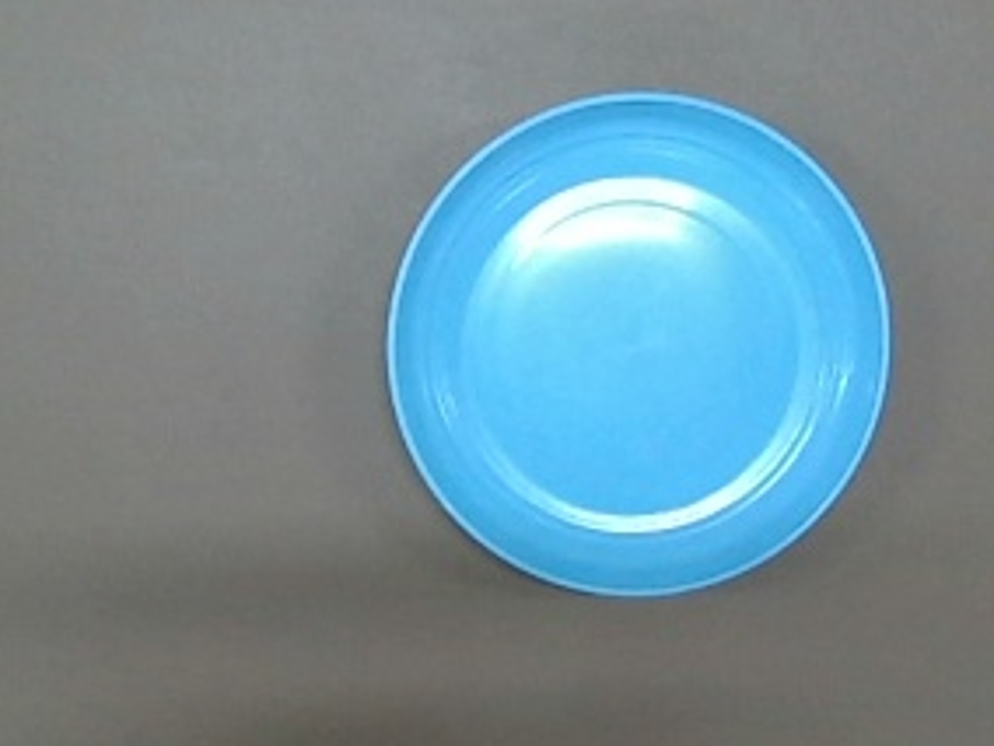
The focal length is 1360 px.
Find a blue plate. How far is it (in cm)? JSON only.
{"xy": [642, 295], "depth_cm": 54.7}
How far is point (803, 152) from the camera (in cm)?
52.4
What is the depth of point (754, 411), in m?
0.553
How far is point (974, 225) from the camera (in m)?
0.558
